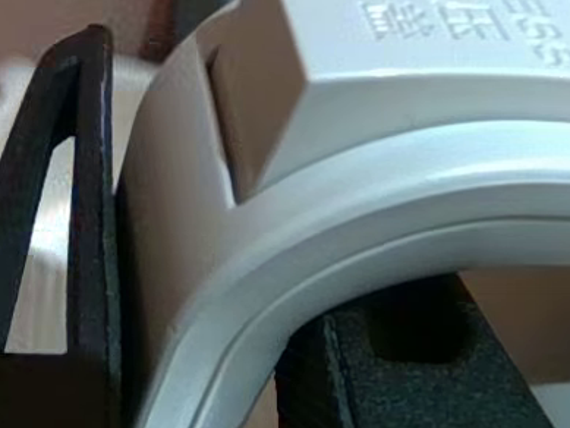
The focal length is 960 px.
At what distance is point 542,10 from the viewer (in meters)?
0.11

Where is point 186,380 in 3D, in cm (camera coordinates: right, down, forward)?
(-1.1, 1.8, 10.5)

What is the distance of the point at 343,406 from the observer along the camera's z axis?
3.71 inches

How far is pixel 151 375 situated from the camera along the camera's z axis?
4.10 inches

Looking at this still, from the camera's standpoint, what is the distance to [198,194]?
106mm

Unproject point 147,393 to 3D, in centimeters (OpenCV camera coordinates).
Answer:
(-1.5, 1.9, 10.5)

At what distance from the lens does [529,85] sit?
0.10 m

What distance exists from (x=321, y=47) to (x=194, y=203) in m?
0.02

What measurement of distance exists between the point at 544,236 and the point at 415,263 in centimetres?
1.3

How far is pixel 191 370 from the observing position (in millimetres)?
104

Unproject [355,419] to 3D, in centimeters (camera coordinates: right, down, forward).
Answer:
(0.6, 1.9, 9.3)

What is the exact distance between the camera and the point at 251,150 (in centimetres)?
10.4

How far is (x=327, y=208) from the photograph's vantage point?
9.7cm

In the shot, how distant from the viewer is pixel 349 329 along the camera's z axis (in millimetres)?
102
